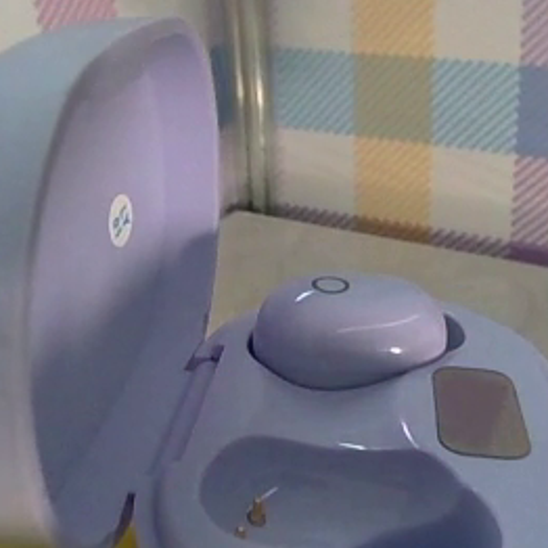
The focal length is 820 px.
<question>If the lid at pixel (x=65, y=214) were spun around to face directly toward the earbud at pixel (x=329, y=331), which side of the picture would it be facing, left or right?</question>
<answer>right</answer>
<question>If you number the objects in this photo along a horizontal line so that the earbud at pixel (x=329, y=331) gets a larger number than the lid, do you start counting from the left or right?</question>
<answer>left</answer>
